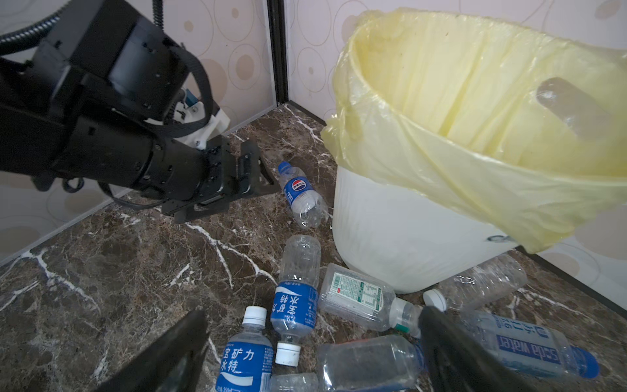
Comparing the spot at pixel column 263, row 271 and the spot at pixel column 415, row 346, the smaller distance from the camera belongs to the spot at pixel column 415, row 346.
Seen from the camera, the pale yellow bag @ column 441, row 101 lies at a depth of 342 mm.
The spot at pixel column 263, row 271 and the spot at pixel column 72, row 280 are 308 mm apart.
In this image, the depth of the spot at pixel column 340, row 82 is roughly 203 mm.
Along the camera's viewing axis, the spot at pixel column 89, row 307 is 336 mm out.
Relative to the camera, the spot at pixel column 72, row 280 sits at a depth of 357 mm.
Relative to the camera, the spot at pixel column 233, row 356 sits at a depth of 260 mm.
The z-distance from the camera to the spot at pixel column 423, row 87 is 336 mm.
